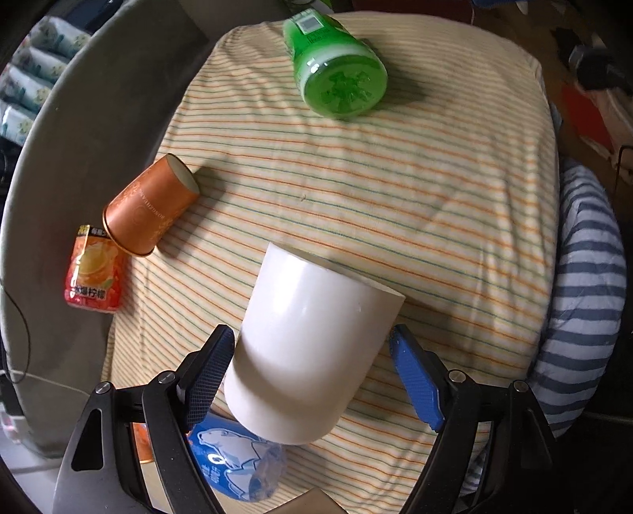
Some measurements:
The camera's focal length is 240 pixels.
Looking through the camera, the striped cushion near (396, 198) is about 154 millimetres away.
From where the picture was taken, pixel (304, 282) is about 90 millimetres away.
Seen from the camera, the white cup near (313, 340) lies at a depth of 89 millimetres.
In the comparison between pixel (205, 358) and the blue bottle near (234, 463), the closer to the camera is pixel (205, 358).
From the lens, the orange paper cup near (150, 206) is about 170 millimetres away.
